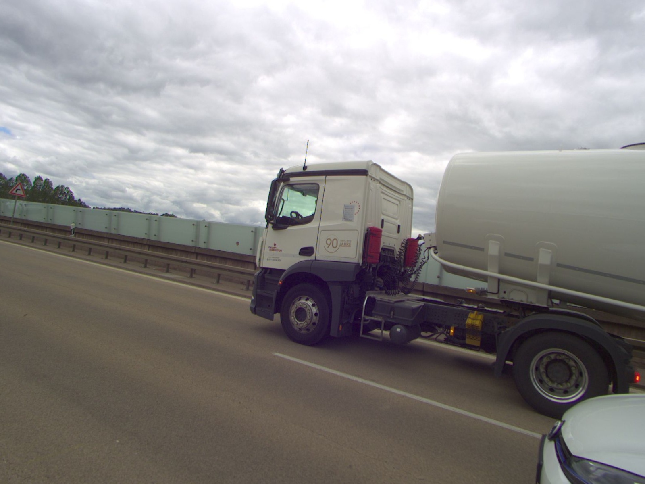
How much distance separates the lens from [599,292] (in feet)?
16.2

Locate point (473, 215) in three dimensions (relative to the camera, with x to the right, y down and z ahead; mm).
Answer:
(2111, -352, 5556)

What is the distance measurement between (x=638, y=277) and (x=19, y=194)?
88.2 feet

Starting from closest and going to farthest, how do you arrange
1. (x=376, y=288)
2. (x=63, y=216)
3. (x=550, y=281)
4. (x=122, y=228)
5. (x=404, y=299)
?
(x=550, y=281) < (x=404, y=299) < (x=376, y=288) < (x=122, y=228) < (x=63, y=216)

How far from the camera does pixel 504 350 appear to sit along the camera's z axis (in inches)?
217

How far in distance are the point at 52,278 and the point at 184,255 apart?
5749 mm

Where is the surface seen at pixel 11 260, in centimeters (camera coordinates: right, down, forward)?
(-999, 57, 1293)

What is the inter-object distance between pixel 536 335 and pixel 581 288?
0.80 m

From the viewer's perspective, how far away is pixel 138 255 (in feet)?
49.8

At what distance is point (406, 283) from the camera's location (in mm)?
7423

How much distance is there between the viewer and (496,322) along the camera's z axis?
5633mm

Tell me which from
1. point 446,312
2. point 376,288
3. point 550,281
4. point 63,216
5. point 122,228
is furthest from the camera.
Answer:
point 63,216

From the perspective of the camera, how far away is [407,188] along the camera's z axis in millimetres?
6635

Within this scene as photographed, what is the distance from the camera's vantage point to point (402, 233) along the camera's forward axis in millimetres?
5984

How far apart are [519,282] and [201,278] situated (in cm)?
1138

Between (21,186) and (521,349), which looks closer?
(521,349)

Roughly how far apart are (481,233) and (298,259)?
2.95 m

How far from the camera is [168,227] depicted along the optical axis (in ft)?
53.7

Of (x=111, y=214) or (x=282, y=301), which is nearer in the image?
(x=282, y=301)

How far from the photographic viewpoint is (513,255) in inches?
210

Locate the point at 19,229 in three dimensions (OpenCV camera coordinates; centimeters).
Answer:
(-1542, -63, 2051)

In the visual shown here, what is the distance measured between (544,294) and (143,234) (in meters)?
16.0

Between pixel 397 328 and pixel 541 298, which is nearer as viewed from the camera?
pixel 541 298
